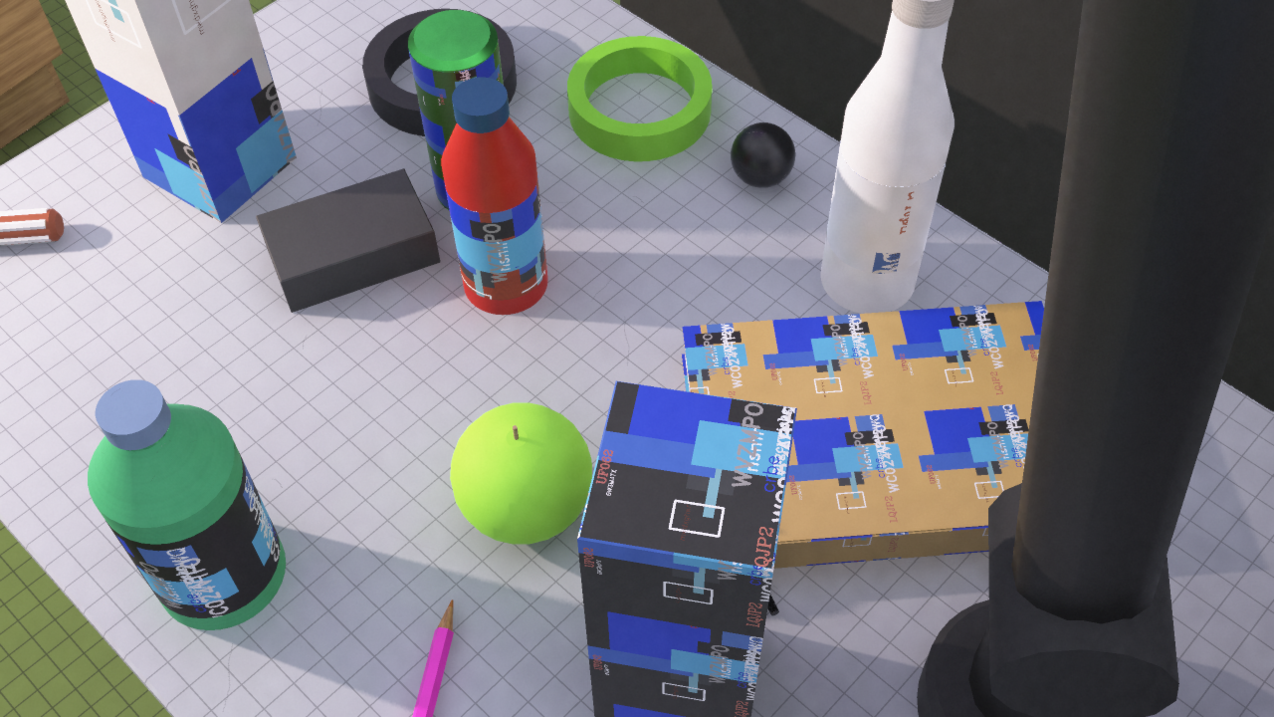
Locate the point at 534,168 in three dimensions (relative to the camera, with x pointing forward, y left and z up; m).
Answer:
(0.773, 0.058, 0.108)

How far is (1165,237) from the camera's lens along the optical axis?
14.21 inches

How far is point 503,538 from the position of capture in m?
0.72

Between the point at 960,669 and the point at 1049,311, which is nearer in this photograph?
the point at 1049,311

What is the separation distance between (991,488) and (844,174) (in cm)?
19.3

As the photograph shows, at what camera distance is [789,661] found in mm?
709

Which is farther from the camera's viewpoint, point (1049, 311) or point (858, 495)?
point (858, 495)

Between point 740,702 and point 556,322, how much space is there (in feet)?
1.00

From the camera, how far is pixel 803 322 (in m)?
0.80

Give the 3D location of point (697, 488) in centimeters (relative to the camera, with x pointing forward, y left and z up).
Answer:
(52.8, -2.3, -5.1)

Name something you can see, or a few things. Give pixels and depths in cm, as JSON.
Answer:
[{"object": "book", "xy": [885, 421], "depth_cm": 76.2}]

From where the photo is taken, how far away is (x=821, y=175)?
0.91 m

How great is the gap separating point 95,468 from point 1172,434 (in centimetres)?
47.5

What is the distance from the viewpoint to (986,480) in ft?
2.42

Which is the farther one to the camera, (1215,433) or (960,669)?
(1215,433)

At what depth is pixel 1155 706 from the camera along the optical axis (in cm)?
56.7

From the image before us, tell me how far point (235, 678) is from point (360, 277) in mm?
263

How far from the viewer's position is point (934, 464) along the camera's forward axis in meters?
0.74
